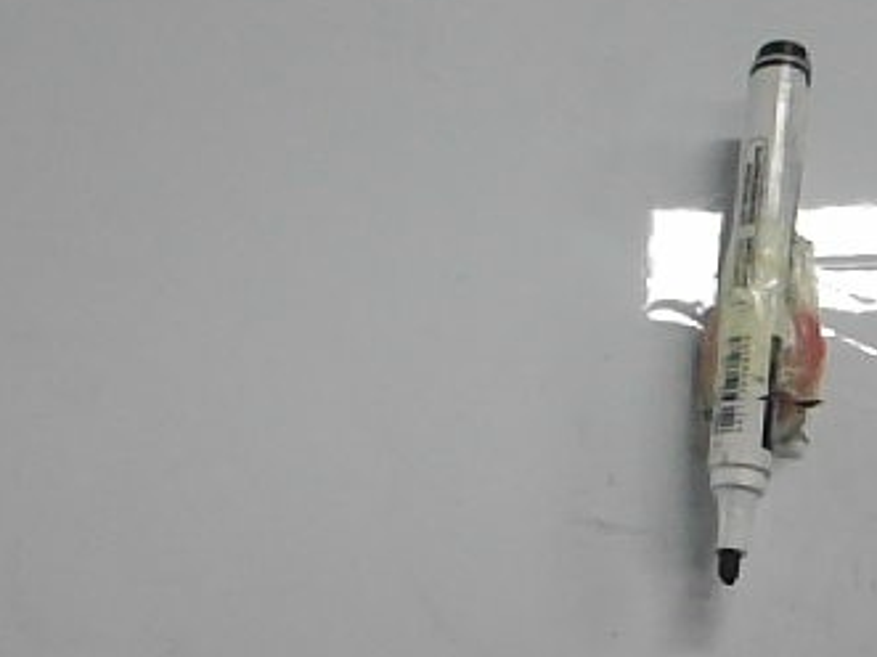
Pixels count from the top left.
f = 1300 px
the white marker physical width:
16 millimetres
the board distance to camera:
325 millimetres
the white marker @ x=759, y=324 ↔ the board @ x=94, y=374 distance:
163 millimetres
